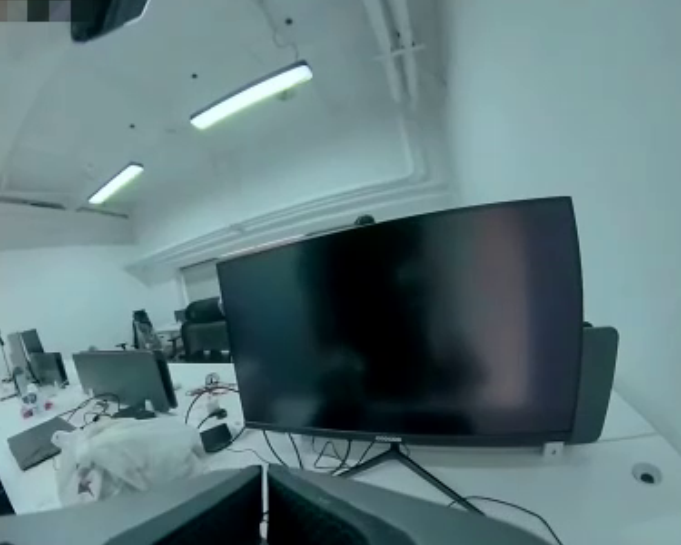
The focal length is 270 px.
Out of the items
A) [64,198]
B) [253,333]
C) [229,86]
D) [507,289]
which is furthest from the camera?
[64,198]

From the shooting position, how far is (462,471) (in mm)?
448

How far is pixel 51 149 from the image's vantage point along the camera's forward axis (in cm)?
212.9

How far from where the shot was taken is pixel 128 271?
3.905 metres

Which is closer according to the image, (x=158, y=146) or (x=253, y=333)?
(x=253, y=333)

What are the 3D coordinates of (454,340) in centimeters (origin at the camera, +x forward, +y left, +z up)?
(41.2, -17.7, -9.7)

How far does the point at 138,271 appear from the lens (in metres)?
4.102

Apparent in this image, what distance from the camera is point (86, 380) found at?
91.9cm

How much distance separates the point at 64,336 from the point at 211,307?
3087 mm

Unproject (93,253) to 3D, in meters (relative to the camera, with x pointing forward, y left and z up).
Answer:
(3.401, 3.955, 0.521)

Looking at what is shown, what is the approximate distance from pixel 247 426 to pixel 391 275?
43.0 centimetres

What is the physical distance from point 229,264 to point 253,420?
1.105 ft

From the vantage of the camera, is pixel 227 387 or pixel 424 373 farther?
pixel 227 387

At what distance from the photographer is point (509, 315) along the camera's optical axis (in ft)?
1.290

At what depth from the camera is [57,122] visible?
6.148ft

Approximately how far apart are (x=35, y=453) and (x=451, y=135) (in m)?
3.788

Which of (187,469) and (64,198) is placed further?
(64,198)

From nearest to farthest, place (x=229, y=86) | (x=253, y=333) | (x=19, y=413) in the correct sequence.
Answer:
(x=253, y=333) → (x=19, y=413) → (x=229, y=86)

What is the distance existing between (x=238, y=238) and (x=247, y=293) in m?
3.643

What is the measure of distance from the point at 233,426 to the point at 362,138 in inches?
127.94

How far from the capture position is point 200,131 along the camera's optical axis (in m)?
3.091

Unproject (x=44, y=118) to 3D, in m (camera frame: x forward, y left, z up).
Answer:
(1.720, 2.841, 1.852)

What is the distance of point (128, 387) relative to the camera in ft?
2.652
